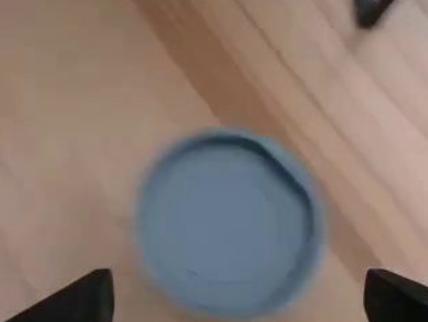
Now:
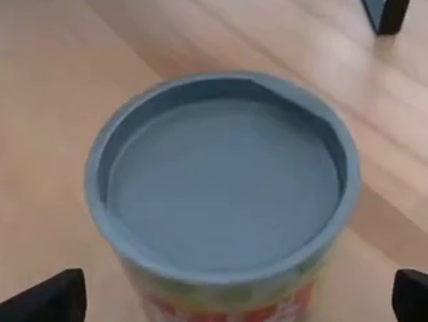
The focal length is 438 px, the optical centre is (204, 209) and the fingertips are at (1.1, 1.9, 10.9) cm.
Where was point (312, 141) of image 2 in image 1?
[290, 194]
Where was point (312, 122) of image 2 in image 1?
[292, 183]
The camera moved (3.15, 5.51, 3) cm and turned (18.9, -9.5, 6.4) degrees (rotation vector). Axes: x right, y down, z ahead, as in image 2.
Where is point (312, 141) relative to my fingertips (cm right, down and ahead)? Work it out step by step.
Same point in image 1: (290, 194)
Lens distortion: small
Without the rotation = (290, 194) rotated by (-18.9, 9.5, -6.4) degrees = (381, 330)
Shift in y = 330 - 141 = 189 px
Pixels from centre = 330 - 209 = 121 px
Depth = (focal length × move down - pixels from centre × move ahead) / shift = (438 × 5.51 - 121 × 3) / 189 = (2413.38 - 363) / 189 = 2050.38 / 189 = 10.8 cm
Right of the camera = (x - centre x) × depth / focal length = (312 - 204) × 10.8 / 438 = 2.7 cm
Down from the camera = (y - centre y) × depth / focal length = (141 - 209) × 10.8 / 438 = -1.7 cm
Offset = (right, down, depth) - fingertips = (2.7, -1.7, 10.8) - (1.1, 1.9, 10.9) = (1.6, -3.6, -0.1) cm
Between the fingers? no
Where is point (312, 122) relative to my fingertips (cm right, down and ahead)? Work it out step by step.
Same point in image 1: (292, 183)
Lens distortion: small
Without the rotation = (292, 183) rotated by (-18.9, 9.5, -6.4) degrees = (380, 318)
Shift in y = 318 - 122 = 196 px
Pixels from centre = 318 - 209 = 109 px
Depth = (focal length × move down - pixels from centre × move ahead) / shift = (438 × 5.51 - 109 × 3) / 196 = (2413.38 - 327) / 196 = 2086.38 / 196 = 10.6 cm
Right of the camera = (x - centre x) × depth / focal length = (312 - 204) × 10.6 / 438 = 2.6 cm
Down from the camera = (y - centre y) × depth / focal length = (122 - 209) × 10.6 / 438 = -2.1 cm
Offset = (right, down, depth) - fingertips = (2.6, -2.1, 10.6) - (1.1, 1.9, 10.9) = (1.5, -4.0, -0.3) cm
Between the fingers? no
